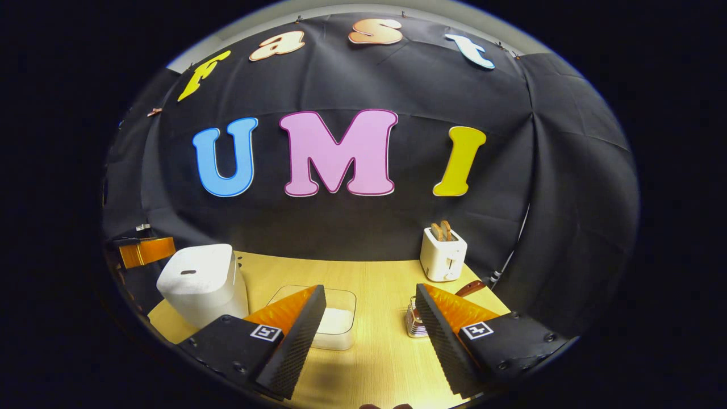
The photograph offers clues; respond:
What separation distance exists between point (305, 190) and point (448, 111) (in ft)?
1.75

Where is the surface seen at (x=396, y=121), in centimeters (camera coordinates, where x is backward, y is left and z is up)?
(-45.0, -8.7, 27.6)

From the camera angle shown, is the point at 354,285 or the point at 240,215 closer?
the point at 354,285

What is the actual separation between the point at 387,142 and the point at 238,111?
1.502 ft

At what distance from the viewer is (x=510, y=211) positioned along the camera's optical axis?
1.840 ft

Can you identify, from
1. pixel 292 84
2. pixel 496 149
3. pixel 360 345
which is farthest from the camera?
pixel 496 149

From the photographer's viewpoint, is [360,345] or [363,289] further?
[363,289]

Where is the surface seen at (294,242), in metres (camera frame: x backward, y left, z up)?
(-0.602, 0.250, -0.136)

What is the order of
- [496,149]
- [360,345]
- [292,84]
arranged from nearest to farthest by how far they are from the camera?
[360,345], [292,84], [496,149]

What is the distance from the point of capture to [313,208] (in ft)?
1.81

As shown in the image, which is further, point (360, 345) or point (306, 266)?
point (306, 266)

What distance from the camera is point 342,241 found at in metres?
0.60

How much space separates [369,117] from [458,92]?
33.7 centimetres

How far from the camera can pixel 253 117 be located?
380mm

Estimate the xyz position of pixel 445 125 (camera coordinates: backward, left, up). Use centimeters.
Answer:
(-46.9, -24.8, 29.4)

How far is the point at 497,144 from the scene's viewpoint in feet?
1.62

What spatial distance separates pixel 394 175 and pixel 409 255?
0.34 metres

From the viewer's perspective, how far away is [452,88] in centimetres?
42.1

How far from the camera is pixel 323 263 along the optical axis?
0.57 m

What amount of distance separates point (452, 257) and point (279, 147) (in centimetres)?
59.4

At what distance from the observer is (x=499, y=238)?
599mm

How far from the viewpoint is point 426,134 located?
48.0cm

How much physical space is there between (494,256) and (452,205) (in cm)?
36.3
